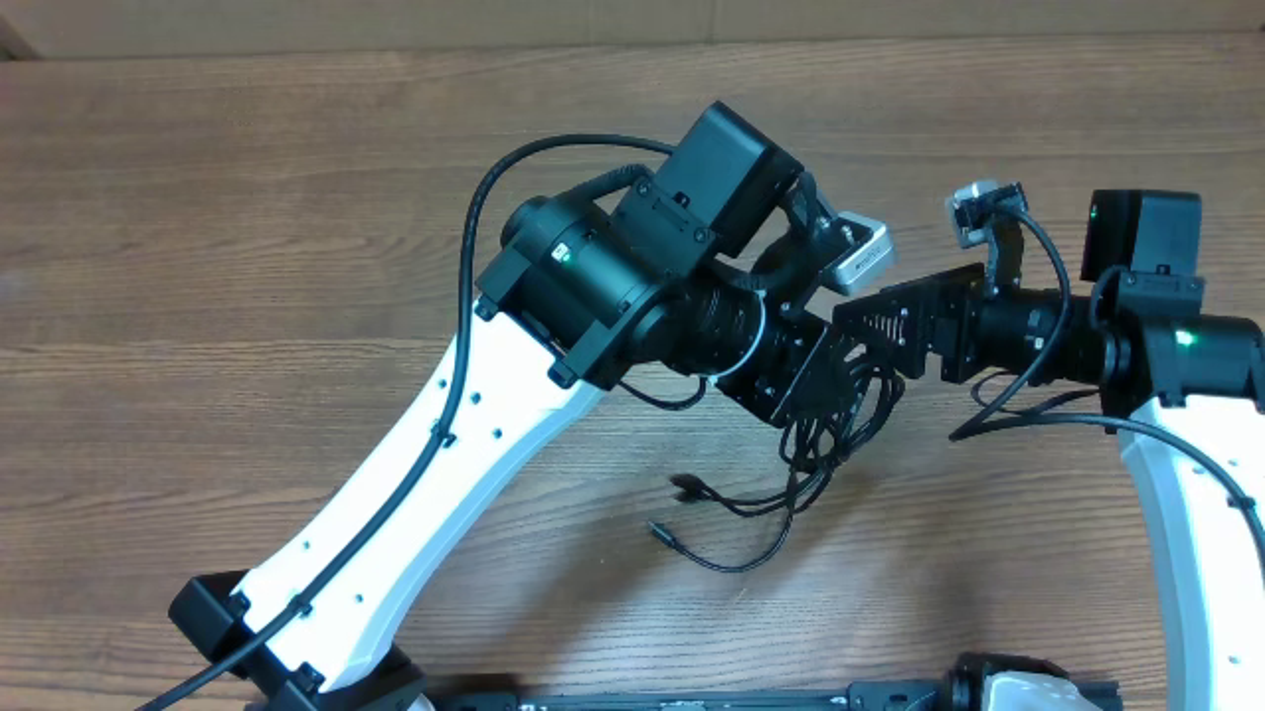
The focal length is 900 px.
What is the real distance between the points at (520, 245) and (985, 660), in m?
0.525
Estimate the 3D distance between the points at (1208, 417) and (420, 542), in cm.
40.1
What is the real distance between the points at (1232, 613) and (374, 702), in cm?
40.1
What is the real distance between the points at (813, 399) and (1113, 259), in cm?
20.5
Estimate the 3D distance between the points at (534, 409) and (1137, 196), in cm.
39.7
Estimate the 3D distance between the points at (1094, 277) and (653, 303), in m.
0.339
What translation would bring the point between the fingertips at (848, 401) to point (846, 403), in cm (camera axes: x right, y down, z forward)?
-0.3, 0.1, -0.7
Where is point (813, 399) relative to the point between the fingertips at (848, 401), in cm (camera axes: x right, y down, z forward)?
-2.7, -0.2, -2.0
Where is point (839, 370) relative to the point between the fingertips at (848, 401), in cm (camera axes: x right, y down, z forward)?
-1.3, -2.1, -2.9
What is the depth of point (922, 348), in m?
0.614
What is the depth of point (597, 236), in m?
0.391
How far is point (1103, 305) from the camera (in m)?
0.578
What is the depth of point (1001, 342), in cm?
60.6
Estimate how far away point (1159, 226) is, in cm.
53.3
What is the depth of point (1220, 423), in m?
0.466
